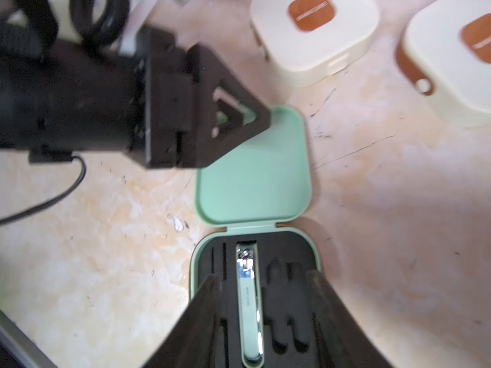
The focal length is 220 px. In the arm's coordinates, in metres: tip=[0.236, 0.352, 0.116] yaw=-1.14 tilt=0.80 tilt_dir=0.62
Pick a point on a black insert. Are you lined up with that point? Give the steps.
Black insert: pixel (285, 245)
Going straight down, the gripper lands at: (282, 270)
Error right in the picture ≈ 0.003 m
Error up in the picture ≈ 0.018 m
Picture right, in the arm's axes = (cos(yaw), sin(yaw)) = (cos(-1.14), sin(-1.14)) = (0.418, -0.909)
Picture up, in the arm's axes = (-sin(yaw), cos(yaw)) = (0.909, 0.418)
Move = error right × picture right + error up × picture up = 0.003 × (0.418, -0.909) + 0.018 × (0.909, 0.418) = (0.018, 0.005) m
New position = tip + move = (0.236, 0.352) + (0.018, 0.005) = (0.254, 0.357) m
Distance to move = √(0.018² + 0.005²) = 0.019 m
Lined up (within 0.02 m)? 0.019 < 0.02, so yes
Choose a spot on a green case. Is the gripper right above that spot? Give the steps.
Green case: pixel (197, 263)
Going straight down, the gripper lands at: (282, 270)
Error right in the picture ≈ -0.075 m
Error up in the picture ≈ 0.004 m
Picture right, in the arm's axes = (cos(yaw), sin(yaw)) = (cos(-1.14), sin(-1.14)) = (0.418, -0.909)
Picture up, in the arm's axes = (-sin(yaw), cos(yaw)) = (0.909, 0.418)
Move = error right × picture right + error up × picture up = -0.075 × (0.418, -0.909) + 0.004 × (0.909, 0.418) = (-0.028, 0.070) m
New position = tip + move = (0.236, 0.352) + (-0.028, 0.070) = (0.208, 0.422) m
Distance to move = √((-0.028)² + 0.070²) = 0.075 m
Lined up (within 0.02 m)? 0.075 ≥ 0.02, so no
